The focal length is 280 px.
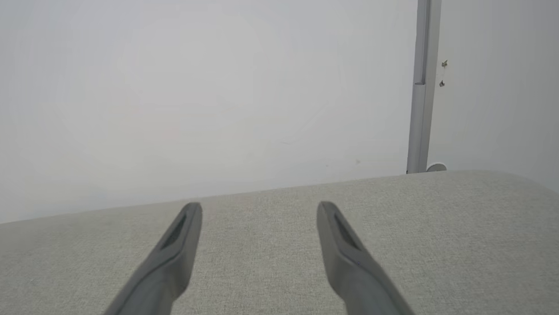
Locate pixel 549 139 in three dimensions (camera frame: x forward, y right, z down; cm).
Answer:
(65.5, 59.3, -4.0)

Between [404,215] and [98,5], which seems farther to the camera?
[98,5]

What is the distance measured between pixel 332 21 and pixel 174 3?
0.276 meters

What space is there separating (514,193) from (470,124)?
29.5cm

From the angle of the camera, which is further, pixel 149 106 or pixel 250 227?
pixel 149 106

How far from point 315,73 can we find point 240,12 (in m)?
0.173

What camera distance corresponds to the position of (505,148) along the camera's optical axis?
2.174 feet

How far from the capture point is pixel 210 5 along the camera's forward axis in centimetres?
47.8

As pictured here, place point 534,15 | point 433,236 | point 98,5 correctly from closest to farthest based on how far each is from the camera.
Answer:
point 433,236, point 98,5, point 534,15

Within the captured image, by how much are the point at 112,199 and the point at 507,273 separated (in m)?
0.704

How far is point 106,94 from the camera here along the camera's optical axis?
20.78 inches

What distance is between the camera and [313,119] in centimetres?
57.4

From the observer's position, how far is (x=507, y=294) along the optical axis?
25.1cm

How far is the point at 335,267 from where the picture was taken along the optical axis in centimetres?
8.2

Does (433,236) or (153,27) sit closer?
(433,236)

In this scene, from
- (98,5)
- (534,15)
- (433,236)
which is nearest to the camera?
(433,236)

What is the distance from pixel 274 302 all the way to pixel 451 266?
0.173m

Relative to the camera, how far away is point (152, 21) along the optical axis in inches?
18.92

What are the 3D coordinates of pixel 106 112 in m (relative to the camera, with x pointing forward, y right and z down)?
(0.543, -0.355, -0.093)

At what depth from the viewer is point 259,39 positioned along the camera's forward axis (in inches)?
19.89

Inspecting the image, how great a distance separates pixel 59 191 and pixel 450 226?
0.769 m

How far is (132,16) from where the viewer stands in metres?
0.475

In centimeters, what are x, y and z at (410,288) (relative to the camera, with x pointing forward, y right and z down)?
(26.2, 11.8, 11.8)
